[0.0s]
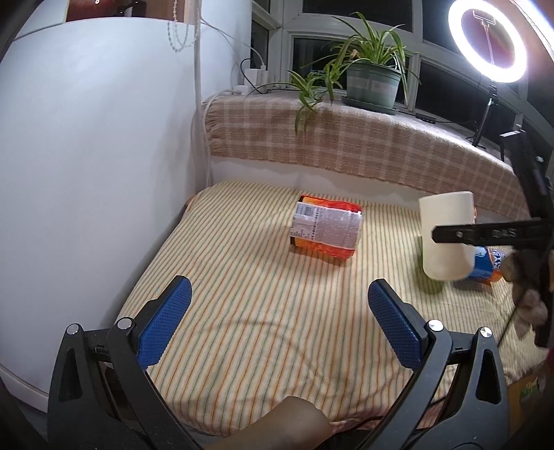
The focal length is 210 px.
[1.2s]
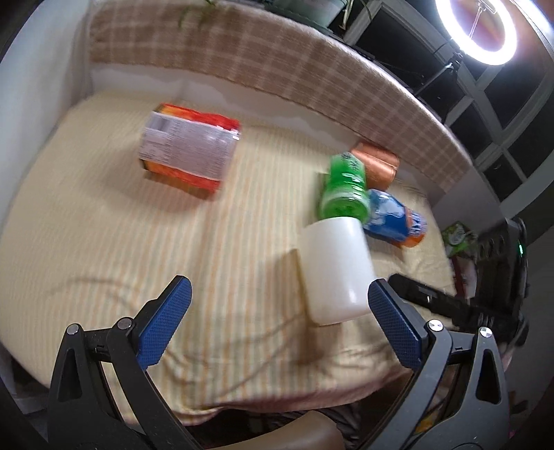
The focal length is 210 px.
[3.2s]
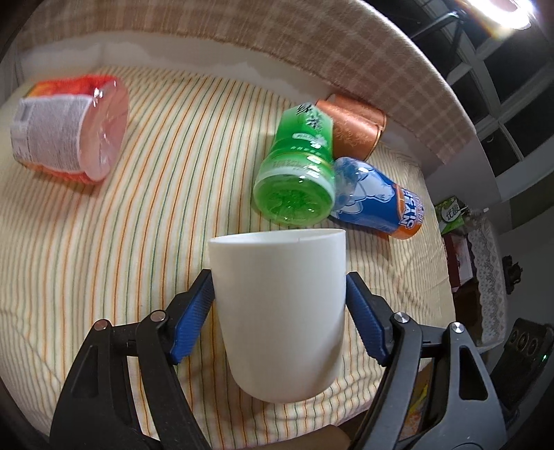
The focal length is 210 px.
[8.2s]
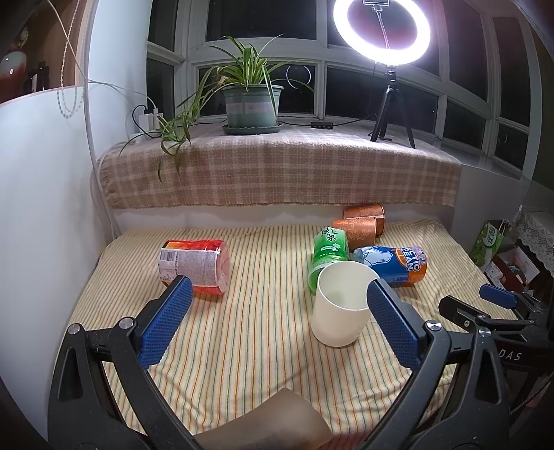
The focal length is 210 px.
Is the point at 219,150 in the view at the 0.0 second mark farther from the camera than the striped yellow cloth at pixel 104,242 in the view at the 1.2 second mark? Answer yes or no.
Yes
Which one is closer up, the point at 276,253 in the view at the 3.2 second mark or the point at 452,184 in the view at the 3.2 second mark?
point at 276,253 in the view at the 3.2 second mark
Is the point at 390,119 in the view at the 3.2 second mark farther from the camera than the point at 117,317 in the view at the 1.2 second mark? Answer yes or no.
Yes
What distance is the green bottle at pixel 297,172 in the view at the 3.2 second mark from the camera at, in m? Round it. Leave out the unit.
0.14
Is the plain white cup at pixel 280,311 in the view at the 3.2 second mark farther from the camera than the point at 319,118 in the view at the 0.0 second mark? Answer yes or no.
No
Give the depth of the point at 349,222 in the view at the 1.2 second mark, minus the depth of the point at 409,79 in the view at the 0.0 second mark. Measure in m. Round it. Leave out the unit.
-0.58
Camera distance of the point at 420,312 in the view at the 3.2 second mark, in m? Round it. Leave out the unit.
0.24
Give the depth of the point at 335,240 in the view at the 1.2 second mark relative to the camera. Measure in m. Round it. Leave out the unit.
0.19
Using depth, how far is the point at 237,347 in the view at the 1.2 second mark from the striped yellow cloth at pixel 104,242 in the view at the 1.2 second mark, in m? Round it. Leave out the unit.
0.16
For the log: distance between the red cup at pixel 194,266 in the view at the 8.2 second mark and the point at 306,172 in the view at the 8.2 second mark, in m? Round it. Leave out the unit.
0.27
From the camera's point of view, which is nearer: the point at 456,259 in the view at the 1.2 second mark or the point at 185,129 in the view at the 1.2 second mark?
point at 185,129 in the view at the 1.2 second mark
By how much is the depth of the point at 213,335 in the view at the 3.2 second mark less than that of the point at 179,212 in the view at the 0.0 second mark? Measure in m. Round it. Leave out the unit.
0.32
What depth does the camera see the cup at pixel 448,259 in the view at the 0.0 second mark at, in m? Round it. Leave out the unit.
0.18
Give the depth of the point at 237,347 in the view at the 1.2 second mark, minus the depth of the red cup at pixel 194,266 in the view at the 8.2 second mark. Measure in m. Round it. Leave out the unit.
-0.11
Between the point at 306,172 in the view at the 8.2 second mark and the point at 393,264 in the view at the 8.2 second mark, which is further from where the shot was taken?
point at 306,172 in the view at the 8.2 second mark
